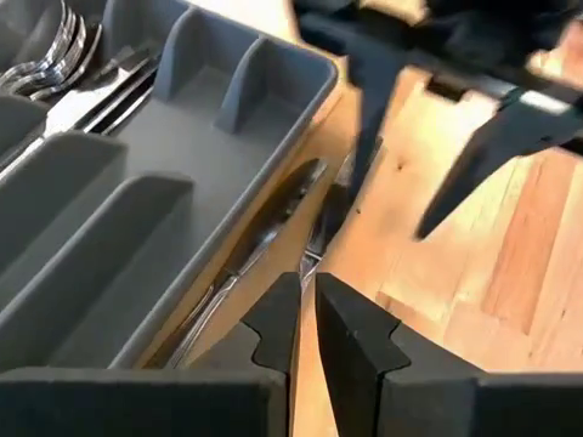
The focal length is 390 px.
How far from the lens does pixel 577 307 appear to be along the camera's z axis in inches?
9.61

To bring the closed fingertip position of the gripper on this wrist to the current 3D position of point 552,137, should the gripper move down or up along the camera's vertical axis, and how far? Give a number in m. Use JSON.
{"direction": "up", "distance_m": 0.056}

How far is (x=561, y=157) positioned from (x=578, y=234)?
6.5 centimetres

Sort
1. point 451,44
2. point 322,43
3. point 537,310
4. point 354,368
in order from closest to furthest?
point 354,368
point 451,44
point 322,43
point 537,310

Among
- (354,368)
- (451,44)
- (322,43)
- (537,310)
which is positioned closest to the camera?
(354,368)

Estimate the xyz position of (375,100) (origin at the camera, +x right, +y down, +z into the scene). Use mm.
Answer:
(41, -58, 194)

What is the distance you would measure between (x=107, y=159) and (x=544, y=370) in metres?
0.297

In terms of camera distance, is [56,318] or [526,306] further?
[526,306]

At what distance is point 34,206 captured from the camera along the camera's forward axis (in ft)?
0.737

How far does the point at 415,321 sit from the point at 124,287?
171 mm

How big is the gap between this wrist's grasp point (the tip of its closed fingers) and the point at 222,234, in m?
0.103

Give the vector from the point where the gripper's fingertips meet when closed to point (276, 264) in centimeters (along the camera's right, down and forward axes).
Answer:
(-1.4, 0.8, 13.1)

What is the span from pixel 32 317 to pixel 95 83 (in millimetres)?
185

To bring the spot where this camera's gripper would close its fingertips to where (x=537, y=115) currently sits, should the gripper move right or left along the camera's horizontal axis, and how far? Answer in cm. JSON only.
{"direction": "right", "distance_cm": 10.1}

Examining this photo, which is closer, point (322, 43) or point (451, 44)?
point (451, 44)

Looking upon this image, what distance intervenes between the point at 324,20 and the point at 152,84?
15.9cm

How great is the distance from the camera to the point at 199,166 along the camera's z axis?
26.9 cm

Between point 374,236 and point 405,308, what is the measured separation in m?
0.049

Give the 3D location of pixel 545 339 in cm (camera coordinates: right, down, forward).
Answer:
(14.7, 7.0, 23.3)

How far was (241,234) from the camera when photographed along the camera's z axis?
24.8 centimetres

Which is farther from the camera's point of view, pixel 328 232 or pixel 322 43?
pixel 328 232

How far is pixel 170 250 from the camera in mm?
237

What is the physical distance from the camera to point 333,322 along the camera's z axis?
0.270 feet

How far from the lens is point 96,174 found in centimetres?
25.7

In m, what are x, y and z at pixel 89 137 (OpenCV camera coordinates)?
(-0.128, -0.051, 0.243)

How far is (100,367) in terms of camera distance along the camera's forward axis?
0.664ft

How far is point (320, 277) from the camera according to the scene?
104 millimetres
